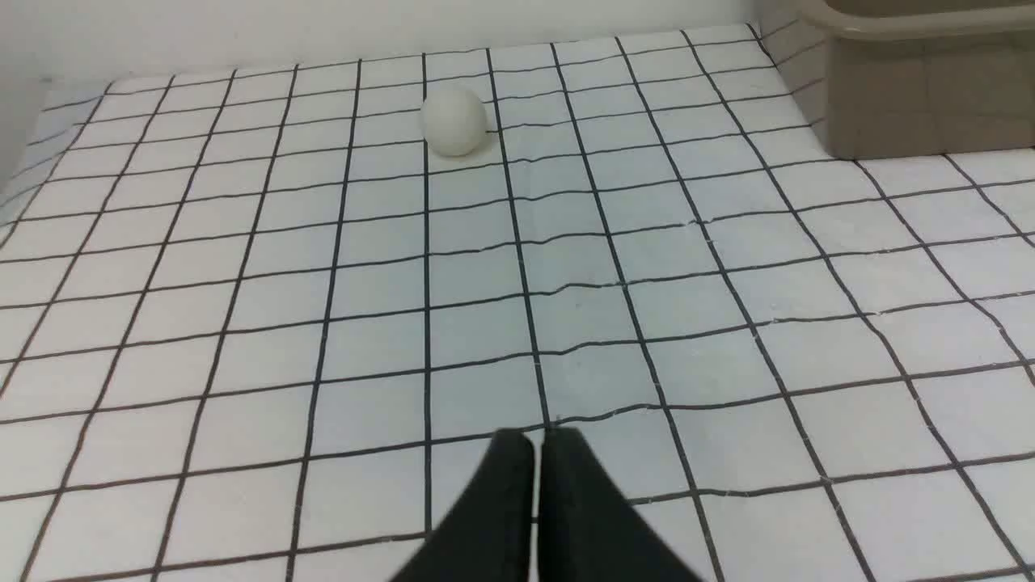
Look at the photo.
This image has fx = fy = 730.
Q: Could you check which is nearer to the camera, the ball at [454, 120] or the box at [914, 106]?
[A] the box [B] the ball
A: A
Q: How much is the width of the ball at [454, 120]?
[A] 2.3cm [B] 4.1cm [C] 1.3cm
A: B
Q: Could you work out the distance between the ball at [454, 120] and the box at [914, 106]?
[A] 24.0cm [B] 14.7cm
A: A
